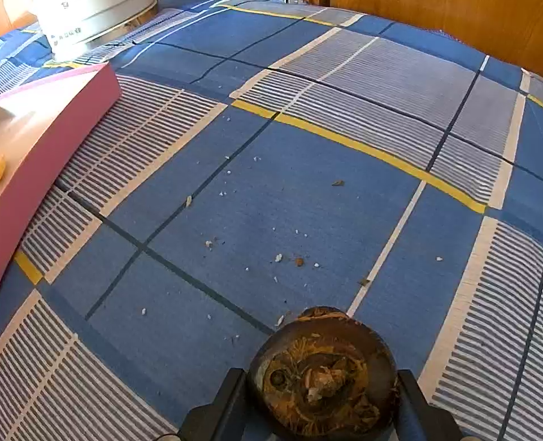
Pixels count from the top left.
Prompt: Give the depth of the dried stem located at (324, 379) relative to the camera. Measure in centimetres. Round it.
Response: 9 centimeters.

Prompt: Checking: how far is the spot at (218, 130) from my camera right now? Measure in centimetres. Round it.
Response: 21 centimeters.

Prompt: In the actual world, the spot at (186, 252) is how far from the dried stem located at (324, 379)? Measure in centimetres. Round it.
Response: 9 centimeters.

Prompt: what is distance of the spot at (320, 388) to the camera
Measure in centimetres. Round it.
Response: 9 centimeters.

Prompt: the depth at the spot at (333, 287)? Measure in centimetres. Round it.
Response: 14 centimeters.

